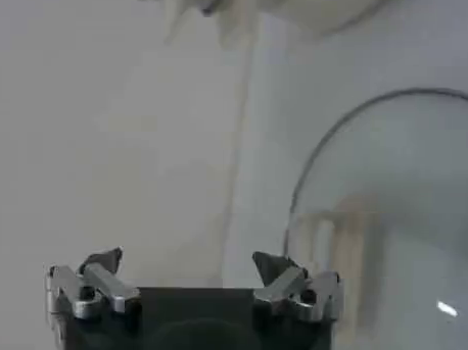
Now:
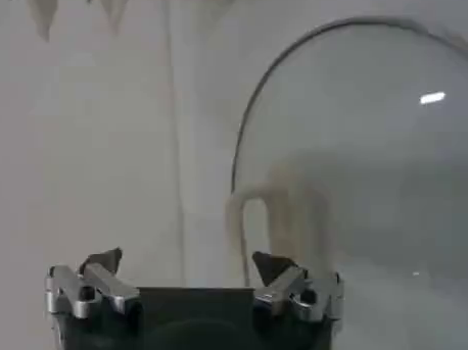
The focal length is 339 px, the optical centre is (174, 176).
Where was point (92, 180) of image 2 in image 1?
[145, 165]
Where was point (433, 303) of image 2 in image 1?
[447, 322]
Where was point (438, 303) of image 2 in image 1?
[451, 323]
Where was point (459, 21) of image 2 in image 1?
out of view
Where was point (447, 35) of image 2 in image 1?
out of view
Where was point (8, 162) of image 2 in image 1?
[75, 137]
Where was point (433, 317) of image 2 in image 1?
[444, 333]
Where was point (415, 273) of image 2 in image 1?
[435, 297]
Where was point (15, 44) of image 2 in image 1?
[98, 32]
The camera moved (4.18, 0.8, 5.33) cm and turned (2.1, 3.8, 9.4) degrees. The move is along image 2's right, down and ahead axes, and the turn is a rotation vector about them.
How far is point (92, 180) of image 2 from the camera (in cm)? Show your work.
Same point in image 1: (145, 165)
Lens distortion: small
With the camera's turn undone = (145, 165) rotated by (-2.1, -3.8, -9.4) degrees = (122, 184)
Shift in x = 122 − 92 = 30 px
Pixels from centre = 122 − 174 = -52 px
Depth = (focal length × move right − pixels from centre × move ahead) / shift = (339 × 4.18 − (-52) × 5.33) / 30 = (1417.02 − (-277.16)) / 30 = 1694.18 / 30 = 56.5 cm
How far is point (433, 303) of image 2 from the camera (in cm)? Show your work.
Same point in image 1: (447, 322)
Lens distortion: small
With the camera's turn undone = (447, 322) rotated by (-2.1, -3.8, -9.4) degrees = (435, 286)
Shift in y = 286 − 303 = -17 px
Pixels from centre = 286 − 176 = 110 px
Depth = (focal length × move down − pixels from centre × move ahead) / shift = (339 × 0.8 − 110 × 5.33) / (-17) = (271.2 − 586.3) / (-17) = -315.1 / (-17) = 18.5 cm
